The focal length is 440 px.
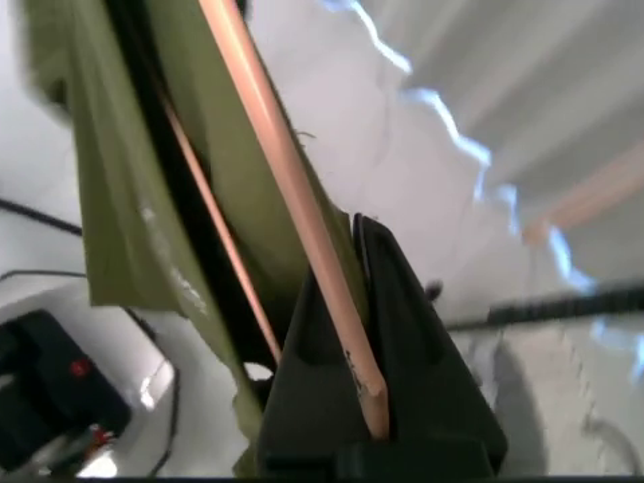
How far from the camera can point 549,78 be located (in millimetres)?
1082

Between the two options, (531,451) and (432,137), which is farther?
(432,137)

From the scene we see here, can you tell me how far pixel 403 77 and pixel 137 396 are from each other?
3.923ft

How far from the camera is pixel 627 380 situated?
137.4 cm

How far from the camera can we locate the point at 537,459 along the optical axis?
0.886 metres

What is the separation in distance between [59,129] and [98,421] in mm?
752

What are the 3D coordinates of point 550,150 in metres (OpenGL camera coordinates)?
(0.614, 0.244, -1.163)

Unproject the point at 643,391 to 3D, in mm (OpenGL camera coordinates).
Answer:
(1029, -479, -1379)

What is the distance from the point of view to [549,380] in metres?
0.858

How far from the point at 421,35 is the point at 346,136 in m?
0.379

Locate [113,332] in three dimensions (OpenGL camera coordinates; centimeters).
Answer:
(-39.1, -16.9, -79.8)

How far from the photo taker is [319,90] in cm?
134.0

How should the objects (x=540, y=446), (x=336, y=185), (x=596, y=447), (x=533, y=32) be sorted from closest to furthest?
(x=596, y=447), (x=540, y=446), (x=533, y=32), (x=336, y=185)

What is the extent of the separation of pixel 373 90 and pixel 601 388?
1181 millimetres

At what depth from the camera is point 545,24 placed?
1.011m

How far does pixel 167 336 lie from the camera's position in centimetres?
104.1

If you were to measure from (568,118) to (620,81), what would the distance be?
0.154 metres

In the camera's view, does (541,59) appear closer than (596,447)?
No

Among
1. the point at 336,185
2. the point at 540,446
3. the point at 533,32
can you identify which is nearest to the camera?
the point at 540,446

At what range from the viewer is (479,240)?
135.7cm

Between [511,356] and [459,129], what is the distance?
2.560 feet

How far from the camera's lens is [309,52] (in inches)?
53.78
